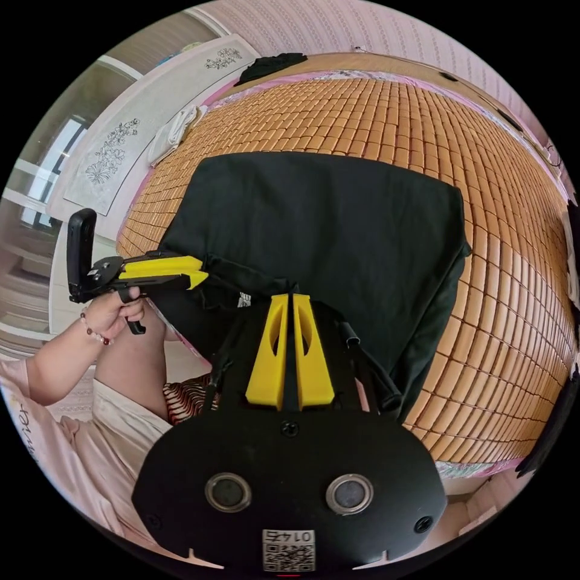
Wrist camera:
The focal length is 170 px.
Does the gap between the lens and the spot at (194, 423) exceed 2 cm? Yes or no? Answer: Yes.
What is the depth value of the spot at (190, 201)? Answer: Approx. 27.8 cm.
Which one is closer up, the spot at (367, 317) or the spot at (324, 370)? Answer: The spot at (324, 370).
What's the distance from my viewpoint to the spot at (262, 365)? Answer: Approx. 7.0 cm.
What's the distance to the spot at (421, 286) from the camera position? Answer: Approx. 13.2 cm.
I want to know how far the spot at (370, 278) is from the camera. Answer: Approx. 15.4 cm.
